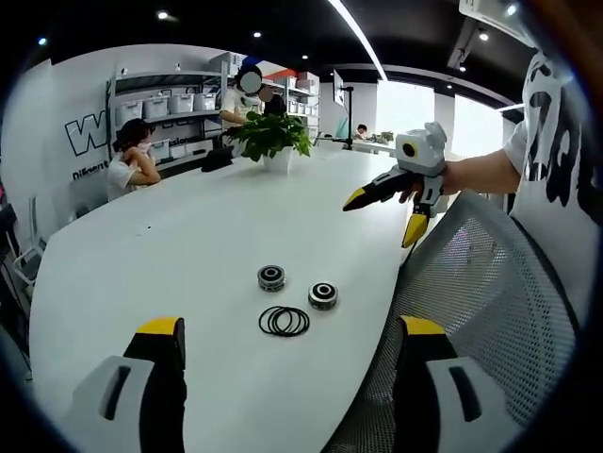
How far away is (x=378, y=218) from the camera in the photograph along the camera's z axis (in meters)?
0.507

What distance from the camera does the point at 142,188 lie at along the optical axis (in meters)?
0.846

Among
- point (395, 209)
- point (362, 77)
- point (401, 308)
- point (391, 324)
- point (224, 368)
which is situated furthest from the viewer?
point (362, 77)

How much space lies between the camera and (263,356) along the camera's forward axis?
0.196 m

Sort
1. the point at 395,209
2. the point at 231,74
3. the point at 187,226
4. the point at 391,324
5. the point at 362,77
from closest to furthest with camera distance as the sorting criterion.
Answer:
the point at 391,324 → the point at 187,226 → the point at 395,209 → the point at 231,74 → the point at 362,77

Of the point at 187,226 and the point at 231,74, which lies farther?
the point at 231,74

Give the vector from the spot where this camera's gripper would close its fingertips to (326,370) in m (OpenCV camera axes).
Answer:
(0.027, 0.097, 0.066)

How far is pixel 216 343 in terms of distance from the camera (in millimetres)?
203

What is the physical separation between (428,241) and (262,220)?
374 mm

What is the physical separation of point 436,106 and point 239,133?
526.7cm

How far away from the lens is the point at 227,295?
0.276 metres

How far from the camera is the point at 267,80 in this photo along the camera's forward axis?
8.573ft

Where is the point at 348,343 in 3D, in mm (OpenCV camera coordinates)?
(60, 138, 212)

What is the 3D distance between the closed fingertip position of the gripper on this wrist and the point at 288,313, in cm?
14.9

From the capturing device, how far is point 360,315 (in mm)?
249

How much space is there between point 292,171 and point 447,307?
2.892 feet

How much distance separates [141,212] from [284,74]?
452.7 cm

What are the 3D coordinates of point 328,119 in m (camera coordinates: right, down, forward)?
(0.799, -3.025, 4.823)

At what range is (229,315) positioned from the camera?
0.244 metres

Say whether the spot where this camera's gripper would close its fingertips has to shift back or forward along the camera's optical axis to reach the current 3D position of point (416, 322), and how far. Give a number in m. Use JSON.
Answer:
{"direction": "back", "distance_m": 0.028}

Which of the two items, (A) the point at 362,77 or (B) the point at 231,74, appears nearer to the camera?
(B) the point at 231,74

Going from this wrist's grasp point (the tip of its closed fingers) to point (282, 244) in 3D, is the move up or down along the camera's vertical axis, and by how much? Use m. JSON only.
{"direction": "up", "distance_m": 0.030}

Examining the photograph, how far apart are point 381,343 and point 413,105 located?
5530mm

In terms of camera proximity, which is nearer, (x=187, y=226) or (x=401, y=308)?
(x=401, y=308)

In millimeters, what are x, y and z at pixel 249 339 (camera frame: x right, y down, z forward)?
(-61, 134, 215)

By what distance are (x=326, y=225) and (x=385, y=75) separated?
5.255 metres

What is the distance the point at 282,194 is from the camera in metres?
0.655
